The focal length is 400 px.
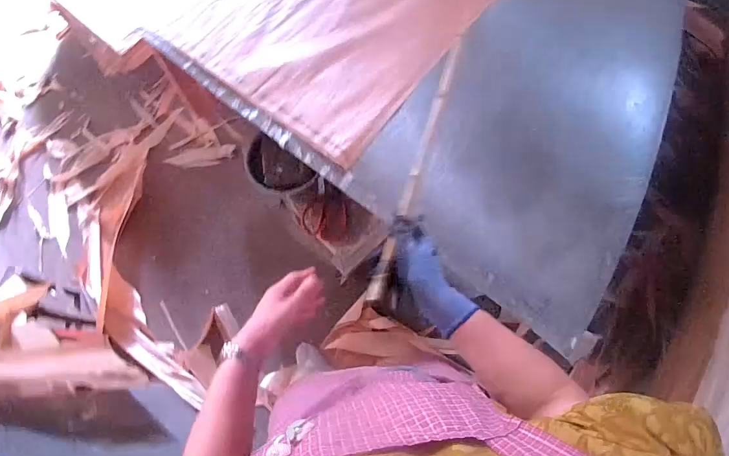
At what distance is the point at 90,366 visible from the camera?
810 millimetres

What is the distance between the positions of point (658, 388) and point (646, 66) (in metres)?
1.076

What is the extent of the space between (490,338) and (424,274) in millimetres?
116

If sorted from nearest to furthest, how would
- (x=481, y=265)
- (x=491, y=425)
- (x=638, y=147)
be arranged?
(x=491, y=425) → (x=481, y=265) → (x=638, y=147)

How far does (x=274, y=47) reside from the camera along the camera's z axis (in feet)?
2.556

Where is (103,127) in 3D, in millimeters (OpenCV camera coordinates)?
(-1221, -441, 1525)

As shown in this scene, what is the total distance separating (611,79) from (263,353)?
92.0 cm

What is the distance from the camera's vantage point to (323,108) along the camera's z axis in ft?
2.423

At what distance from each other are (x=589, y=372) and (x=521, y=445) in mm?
1342

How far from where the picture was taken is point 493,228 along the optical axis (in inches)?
26.82

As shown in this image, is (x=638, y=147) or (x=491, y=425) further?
(x=638, y=147)

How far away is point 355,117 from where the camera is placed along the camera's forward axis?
729 millimetres

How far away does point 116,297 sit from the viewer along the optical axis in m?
1.284

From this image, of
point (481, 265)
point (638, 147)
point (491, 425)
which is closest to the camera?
point (491, 425)

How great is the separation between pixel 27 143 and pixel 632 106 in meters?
2.371

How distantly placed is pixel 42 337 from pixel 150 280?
1.977ft

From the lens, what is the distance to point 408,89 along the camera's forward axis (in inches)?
29.14

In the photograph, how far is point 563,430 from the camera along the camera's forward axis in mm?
230

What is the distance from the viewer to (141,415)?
845mm

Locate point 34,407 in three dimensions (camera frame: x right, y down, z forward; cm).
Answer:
(-65.6, 38.1, 52.9)

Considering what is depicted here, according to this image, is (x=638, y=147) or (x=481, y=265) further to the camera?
(x=638, y=147)

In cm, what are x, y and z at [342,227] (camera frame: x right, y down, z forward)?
(-4.8, -0.1, 86.0)
